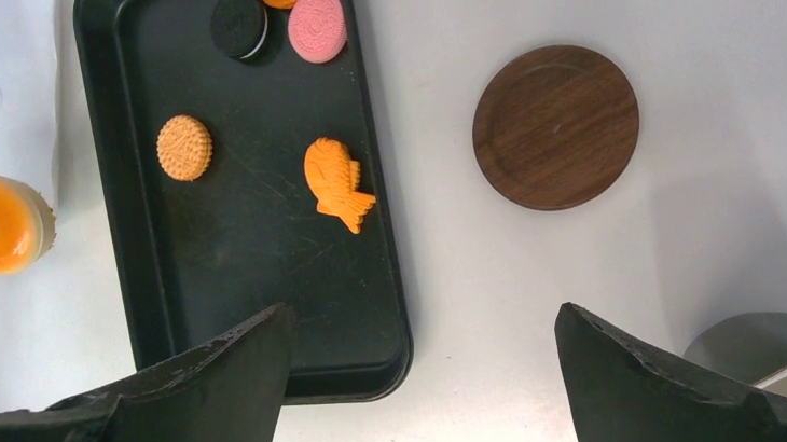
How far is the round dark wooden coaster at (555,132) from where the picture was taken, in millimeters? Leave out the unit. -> 252
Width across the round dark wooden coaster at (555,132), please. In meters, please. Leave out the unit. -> 0.088
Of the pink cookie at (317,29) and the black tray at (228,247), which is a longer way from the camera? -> black tray
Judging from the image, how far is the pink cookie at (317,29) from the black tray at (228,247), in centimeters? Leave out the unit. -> 16.8
